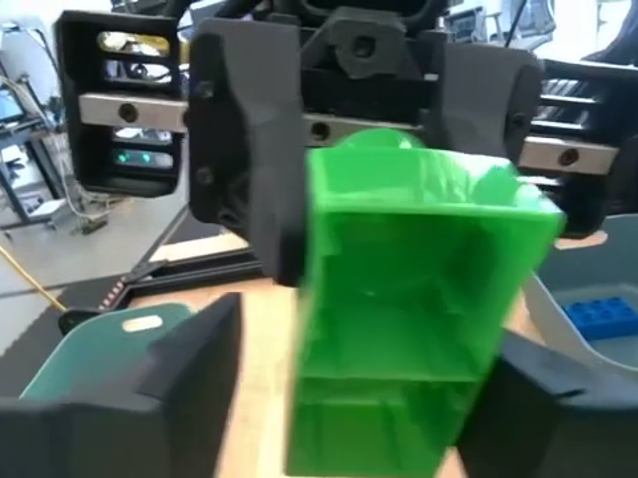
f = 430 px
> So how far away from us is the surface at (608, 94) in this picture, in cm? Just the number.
14.7
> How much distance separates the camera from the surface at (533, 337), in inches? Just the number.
16.8
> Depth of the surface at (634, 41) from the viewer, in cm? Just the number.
49.7
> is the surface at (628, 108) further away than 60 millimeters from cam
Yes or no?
yes
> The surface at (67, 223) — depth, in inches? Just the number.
161.2
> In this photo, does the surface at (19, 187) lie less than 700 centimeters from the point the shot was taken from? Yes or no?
yes
